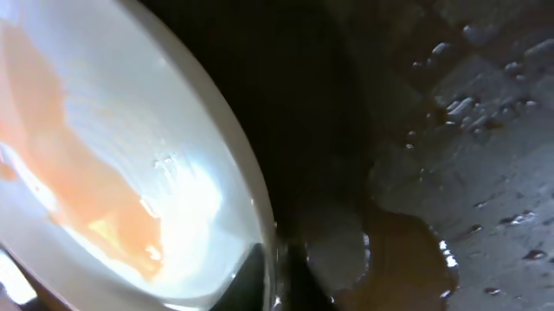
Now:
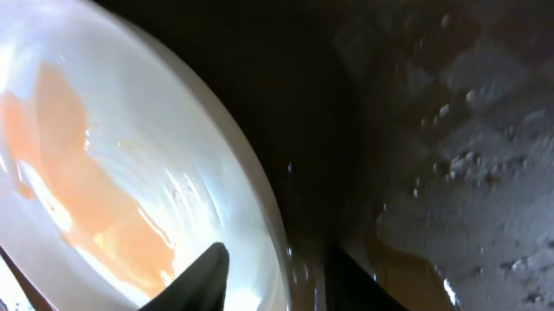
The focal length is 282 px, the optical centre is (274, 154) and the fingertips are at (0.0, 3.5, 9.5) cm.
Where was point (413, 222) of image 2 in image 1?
[406, 179]
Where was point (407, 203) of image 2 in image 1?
[399, 158]
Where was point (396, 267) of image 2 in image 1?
[389, 230]
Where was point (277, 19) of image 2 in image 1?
out of view
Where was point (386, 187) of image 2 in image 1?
[377, 141]
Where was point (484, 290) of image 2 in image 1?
[482, 250]
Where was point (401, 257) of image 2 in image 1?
[394, 219]
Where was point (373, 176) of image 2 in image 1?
[362, 130]
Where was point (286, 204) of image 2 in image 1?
[273, 166]
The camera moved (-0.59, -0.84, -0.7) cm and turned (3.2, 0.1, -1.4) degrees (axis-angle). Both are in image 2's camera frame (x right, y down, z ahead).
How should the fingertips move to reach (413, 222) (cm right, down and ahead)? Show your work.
Match in image 1: (406, 179)
Lens distortion: small
With the camera's turn undone = (406, 179) rotated by (-3.2, -0.1, 1.4) degrees = (405, 198)
Parallax in y = 198 − 222 = -24 px
Pixels from centre = 198 − 154 = 44 px
Depth = (focal length × move down − pixels from centre × move ahead) / parallax = (282 × (-0.84) − 44 × (-0.7)) / (-24) = (-236.88 − (-30.8)) / (-24) = -206.08 / (-24) = 8.6 cm
Right of the camera = (x − centre x) × depth / focal length = (413 − 274) × 8.6 / 282 = 4.2 cm
Down from the camera = (y − centre y) × depth / focal length = (222 − 154) × 8.6 / 282 = 2.1 cm
Offset = (right, down, depth) − fingertips = (4.2, 2.1, 8.6) − (0.0, 3.5, 9.5) = (4.2, -1.4, -0.9) cm
Is that point where the fingertips would close? maybe
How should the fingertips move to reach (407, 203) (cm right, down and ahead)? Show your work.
Match in image 1: (399, 158)
Lens distortion: small
With the camera's turn undone = (399, 158) rotated by (-3.2, -0.1, 1.4) degrees = (398, 177)
Parallax in y = 177 − 203 = -26 px
Pixels from centre = 177 − 154 = 23 px
Depth = (focal length × move down − pixels from centre × move ahead) / parallax = (282 × (-0.84) − 23 × (-0.7)) / (-26) = (-236.88 − (-16.1)) / (-26) = -220.78 / (-26) = 8.5 cm
Right of the camera = (x − centre x) × depth / focal length = (407 − 274) × 8.5 / 282 = 4.0 cm
Down from the camera = (y − centre y) × depth / focal length = (203 − 154) × 8.5 / 282 = 1.5 cm
Offset = (right, down, depth) − fingertips = (4.0, 1.5, 8.5) − (0.0, 3.5, 9.5) = (4.0, -2.0, -1.0) cm
Is that point where the fingertips would close? no
